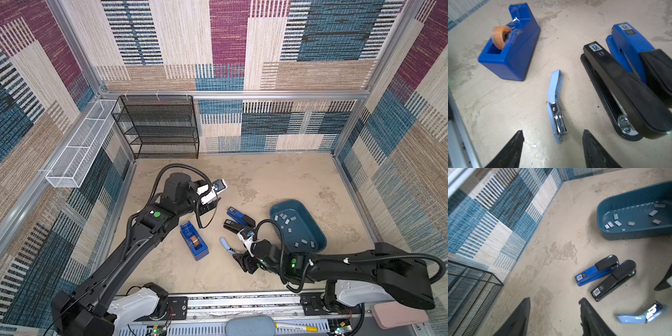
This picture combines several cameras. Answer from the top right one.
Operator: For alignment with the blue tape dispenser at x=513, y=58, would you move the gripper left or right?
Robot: Left.
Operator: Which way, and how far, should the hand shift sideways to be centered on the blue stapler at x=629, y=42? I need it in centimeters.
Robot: 11.7 cm right.
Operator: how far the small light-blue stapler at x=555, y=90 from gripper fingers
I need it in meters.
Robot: 0.075 m.
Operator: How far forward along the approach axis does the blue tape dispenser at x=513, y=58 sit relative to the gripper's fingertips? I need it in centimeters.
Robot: 10.4 cm.
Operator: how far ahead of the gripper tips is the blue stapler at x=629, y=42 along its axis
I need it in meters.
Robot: 0.090 m.
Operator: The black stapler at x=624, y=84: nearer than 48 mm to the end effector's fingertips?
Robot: No.
